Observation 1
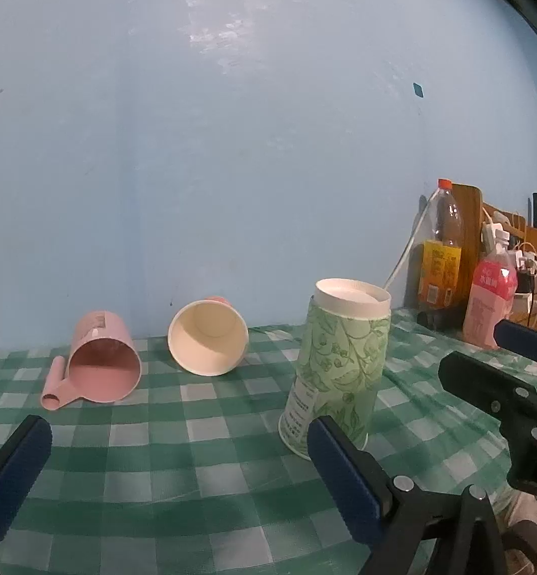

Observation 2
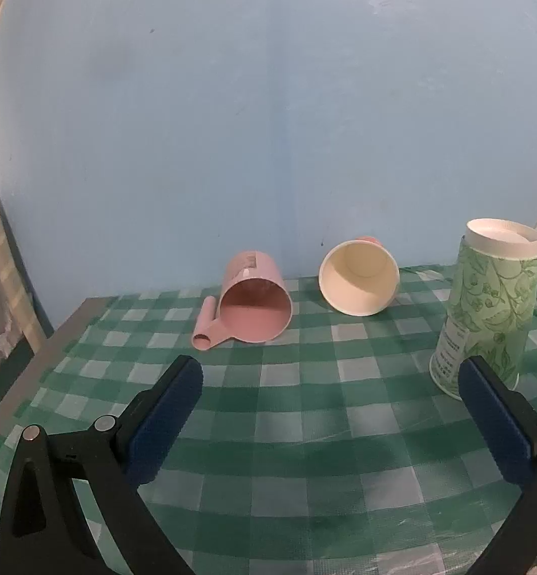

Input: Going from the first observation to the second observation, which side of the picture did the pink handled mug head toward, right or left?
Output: Right
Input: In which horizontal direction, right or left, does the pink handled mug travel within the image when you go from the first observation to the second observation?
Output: Right
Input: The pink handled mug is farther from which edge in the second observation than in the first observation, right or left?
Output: Left
